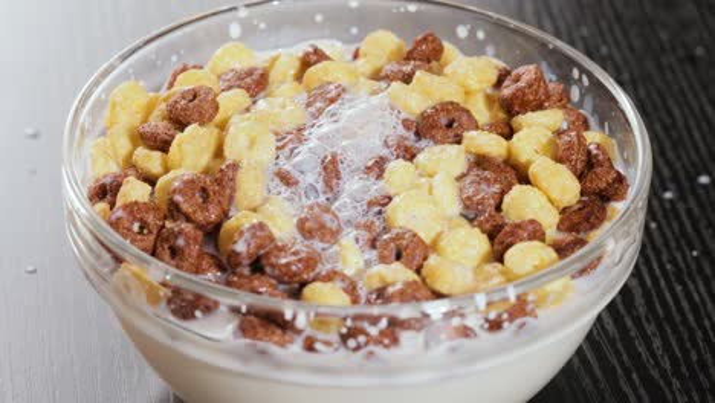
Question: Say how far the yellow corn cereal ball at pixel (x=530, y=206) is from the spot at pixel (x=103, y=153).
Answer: I'd say 4.4 inches.

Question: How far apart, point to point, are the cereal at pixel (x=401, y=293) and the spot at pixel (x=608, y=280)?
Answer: Close to 2.2 inches.

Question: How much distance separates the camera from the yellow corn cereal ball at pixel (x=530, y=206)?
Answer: Estimated at 19.3 inches.

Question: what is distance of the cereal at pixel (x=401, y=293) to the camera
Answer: The depth is 18.2 inches.

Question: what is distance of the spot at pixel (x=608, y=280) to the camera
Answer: Maybe 19.0 inches.

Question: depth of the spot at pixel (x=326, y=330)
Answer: The camera is 17.8 inches from the spot at pixel (x=326, y=330).

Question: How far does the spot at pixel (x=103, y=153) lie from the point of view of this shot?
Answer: It's about 20.3 inches away.

